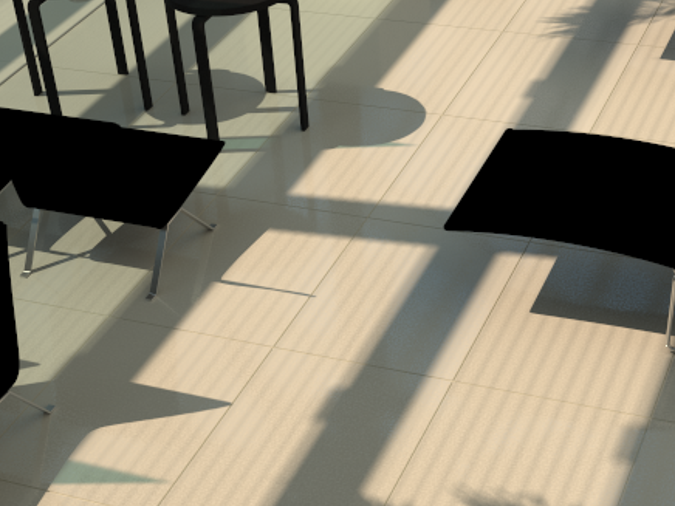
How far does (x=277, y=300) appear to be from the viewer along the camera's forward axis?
6189 mm

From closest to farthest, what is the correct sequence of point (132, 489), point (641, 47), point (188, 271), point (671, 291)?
point (132, 489)
point (671, 291)
point (188, 271)
point (641, 47)

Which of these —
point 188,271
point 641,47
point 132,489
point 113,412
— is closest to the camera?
point 132,489

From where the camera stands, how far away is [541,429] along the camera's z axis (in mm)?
5290

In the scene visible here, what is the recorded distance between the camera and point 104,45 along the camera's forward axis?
28.7 feet

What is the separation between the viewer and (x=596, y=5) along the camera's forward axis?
8760mm

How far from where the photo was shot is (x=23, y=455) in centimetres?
536

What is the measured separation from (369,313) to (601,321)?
1.02m

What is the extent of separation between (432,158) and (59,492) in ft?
9.71

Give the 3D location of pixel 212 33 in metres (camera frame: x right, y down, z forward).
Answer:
(-0.78, -1.34, 8.80)

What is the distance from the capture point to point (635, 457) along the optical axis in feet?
16.8

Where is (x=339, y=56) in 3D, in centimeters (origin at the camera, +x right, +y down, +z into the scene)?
(1, -114, 838)

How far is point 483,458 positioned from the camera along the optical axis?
16.9 feet

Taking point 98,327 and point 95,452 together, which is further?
point 98,327

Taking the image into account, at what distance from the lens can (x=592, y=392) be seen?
18.0 feet

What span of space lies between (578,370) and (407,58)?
319 centimetres

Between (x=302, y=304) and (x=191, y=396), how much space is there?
0.79 metres

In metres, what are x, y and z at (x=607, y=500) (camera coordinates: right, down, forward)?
(1.00, 0.91, 4.91)

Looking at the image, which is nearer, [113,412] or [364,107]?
[113,412]

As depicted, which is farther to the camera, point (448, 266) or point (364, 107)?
point (364, 107)

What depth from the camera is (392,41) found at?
852cm

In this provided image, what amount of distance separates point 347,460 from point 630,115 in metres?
3.15

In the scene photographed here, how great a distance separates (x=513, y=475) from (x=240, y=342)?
1463 mm
